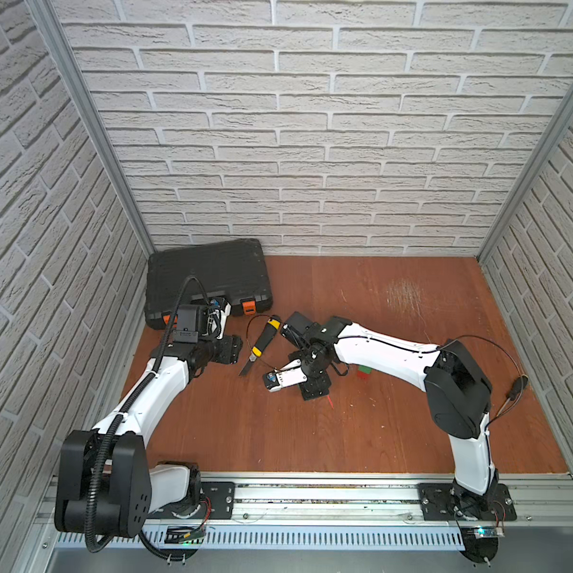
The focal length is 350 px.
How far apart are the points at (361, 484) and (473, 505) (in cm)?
23.8
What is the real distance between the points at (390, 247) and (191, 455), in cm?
91.1
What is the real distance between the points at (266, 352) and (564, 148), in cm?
95.6
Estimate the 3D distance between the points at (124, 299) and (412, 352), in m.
0.920
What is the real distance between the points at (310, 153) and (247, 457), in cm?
81.5
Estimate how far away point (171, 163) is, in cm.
100.0
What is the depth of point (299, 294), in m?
1.124
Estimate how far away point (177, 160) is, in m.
0.992
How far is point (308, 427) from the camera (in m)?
0.864
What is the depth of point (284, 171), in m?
1.028
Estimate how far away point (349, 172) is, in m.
1.027
